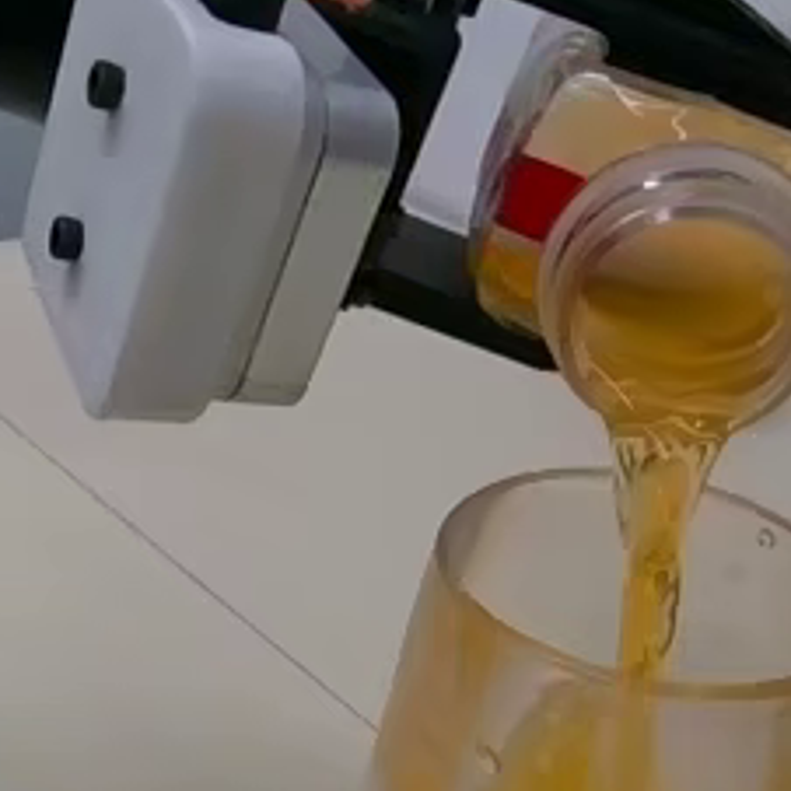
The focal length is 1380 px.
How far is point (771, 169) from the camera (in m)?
0.18
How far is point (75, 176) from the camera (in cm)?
16.4
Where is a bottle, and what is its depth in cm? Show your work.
Location: (684, 246)
Edges: (587, 400), (727, 106)
Size in the image = √((727 - 587)² + (400 - 106)²) = 326 px
Real size ≈ 4.6 cm
Distance = focal length × real size / size in the image = 1380 × 4.6 / 326 = 19.5 cm
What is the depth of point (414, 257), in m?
0.22
